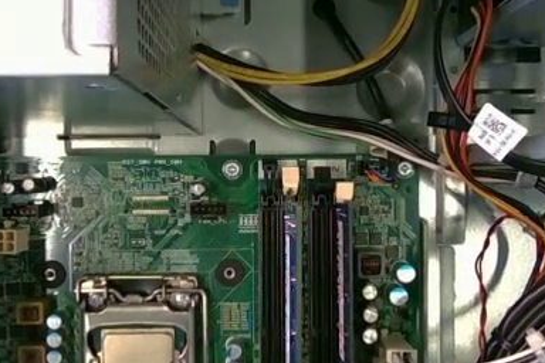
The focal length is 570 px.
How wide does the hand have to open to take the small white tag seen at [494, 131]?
Side to side, the width of the small white tag seen at [494, 131] is about 1.3 centimeters.
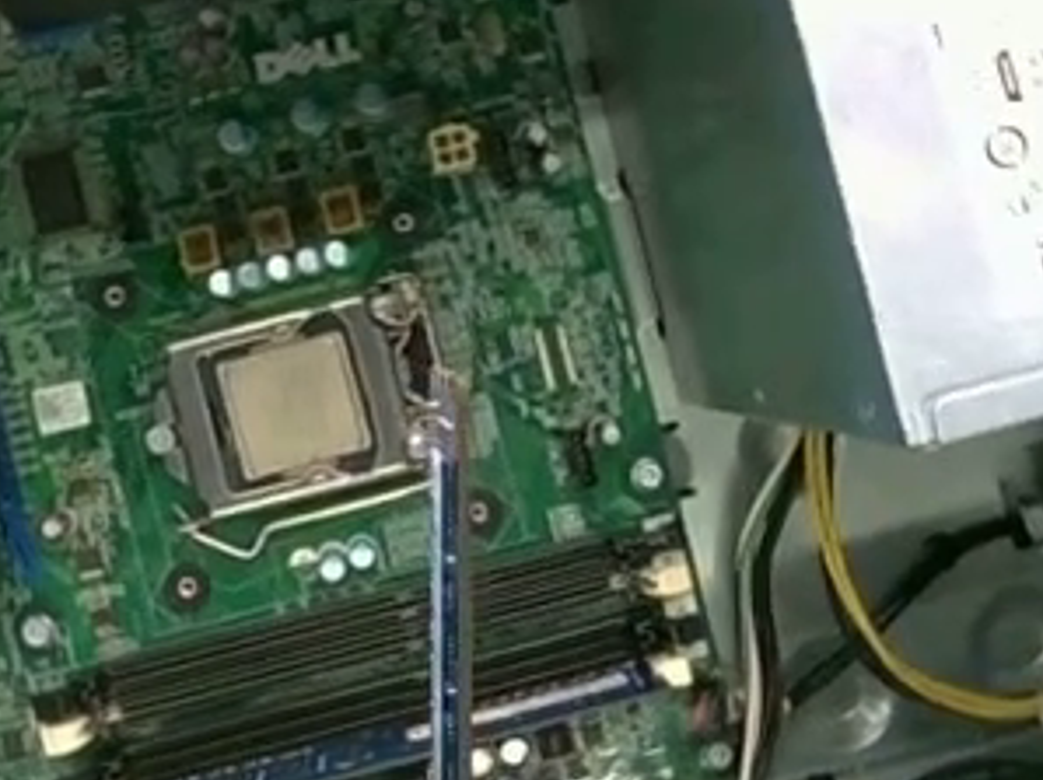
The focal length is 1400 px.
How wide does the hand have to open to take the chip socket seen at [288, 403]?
Side to side, the width of the chip socket seen at [288, 403] is about 5.6 centimeters.
